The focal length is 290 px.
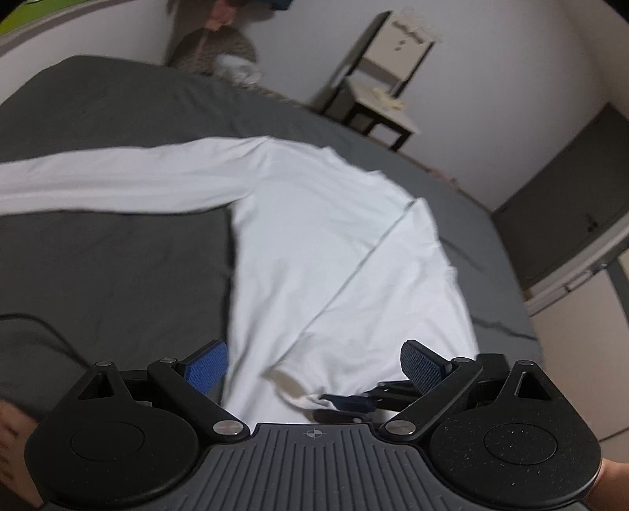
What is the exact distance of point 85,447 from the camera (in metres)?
0.043

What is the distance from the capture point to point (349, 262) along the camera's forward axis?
44.1cm

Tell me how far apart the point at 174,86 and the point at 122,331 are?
0.524 meters

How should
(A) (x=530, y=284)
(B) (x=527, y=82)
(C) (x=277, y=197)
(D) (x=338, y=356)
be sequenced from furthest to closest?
(A) (x=530, y=284), (B) (x=527, y=82), (C) (x=277, y=197), (D) (x=338, y=356)

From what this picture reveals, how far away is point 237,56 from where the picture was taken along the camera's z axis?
1355 mm

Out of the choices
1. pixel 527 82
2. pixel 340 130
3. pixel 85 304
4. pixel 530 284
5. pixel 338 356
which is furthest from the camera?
pixel 530 284

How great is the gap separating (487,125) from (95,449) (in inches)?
102.50

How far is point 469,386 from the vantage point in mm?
78

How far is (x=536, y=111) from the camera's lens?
164.8 cm

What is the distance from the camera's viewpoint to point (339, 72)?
5.137 feet

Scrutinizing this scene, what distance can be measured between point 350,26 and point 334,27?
0.101 meters

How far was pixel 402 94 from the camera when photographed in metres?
1.679

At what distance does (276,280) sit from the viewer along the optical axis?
13.96 inches

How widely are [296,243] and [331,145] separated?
13.65 inches

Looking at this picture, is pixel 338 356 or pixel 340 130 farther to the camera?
pixel 340 130

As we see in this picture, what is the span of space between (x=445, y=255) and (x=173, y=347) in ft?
1.915

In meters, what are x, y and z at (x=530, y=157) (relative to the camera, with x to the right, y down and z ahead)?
(2.030, -1.106, 2.041)

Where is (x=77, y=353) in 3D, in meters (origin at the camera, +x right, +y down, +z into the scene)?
(-0.212, 0.071, 0.200)

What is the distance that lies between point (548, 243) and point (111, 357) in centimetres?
306.3

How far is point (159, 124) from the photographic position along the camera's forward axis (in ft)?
1.318

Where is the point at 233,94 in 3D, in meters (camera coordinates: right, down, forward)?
(-0.178, -0.410, 0.566)

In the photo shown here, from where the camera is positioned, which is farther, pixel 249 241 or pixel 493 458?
pixel 249 241

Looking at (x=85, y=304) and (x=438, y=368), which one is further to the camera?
(x=85, y=304)
